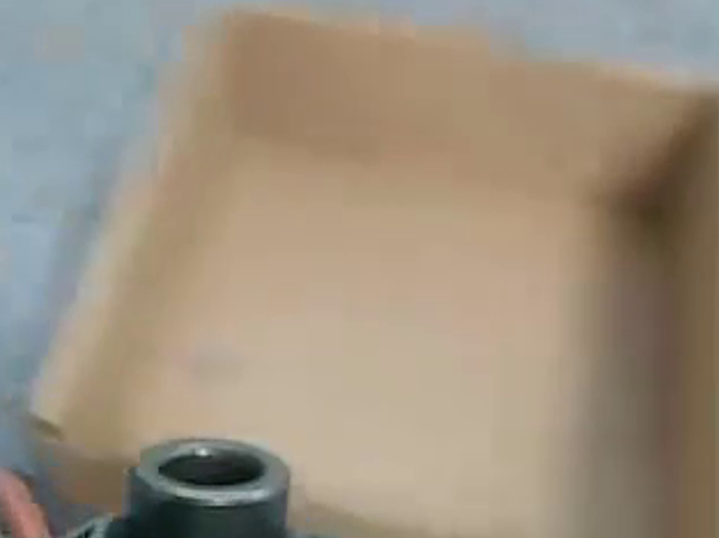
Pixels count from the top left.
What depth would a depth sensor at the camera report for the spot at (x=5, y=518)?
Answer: about 0.252m
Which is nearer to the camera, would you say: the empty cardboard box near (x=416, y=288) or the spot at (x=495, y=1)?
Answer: the empty cardboard box near (x=416, y=288)
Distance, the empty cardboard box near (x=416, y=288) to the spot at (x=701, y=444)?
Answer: about 0.097m
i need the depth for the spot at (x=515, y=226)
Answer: about 0.329m
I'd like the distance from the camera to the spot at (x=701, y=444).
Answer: about 0.243m
